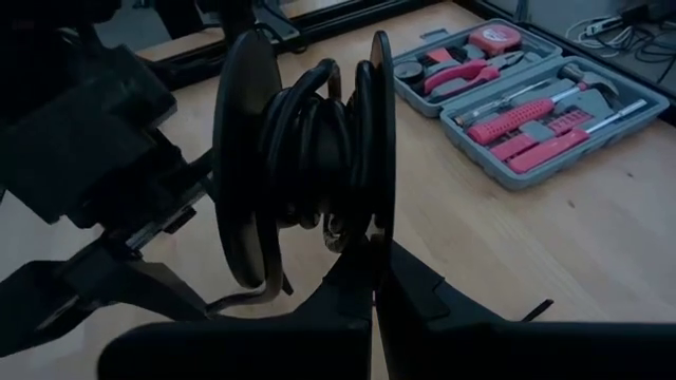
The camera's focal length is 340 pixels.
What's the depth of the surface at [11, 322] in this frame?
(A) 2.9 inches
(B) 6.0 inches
B
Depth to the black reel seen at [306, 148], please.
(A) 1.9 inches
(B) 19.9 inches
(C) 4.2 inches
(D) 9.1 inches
C
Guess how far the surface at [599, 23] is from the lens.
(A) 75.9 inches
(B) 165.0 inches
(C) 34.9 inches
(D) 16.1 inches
A
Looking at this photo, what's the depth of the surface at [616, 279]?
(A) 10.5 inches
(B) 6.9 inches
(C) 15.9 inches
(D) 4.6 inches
A
